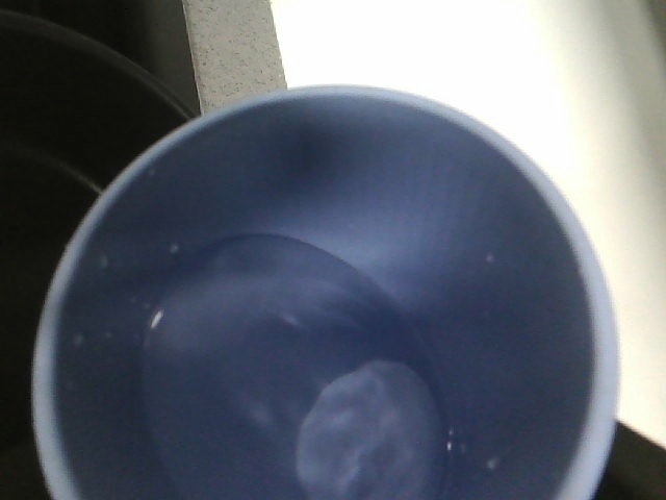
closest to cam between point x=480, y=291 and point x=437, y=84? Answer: point x=480, y=291
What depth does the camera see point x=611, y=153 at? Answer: about 0.303m
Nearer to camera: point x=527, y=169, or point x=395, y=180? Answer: point x=527, y=169
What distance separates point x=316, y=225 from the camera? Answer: about 0.121m
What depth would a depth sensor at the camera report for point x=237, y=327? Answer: about 0.118m
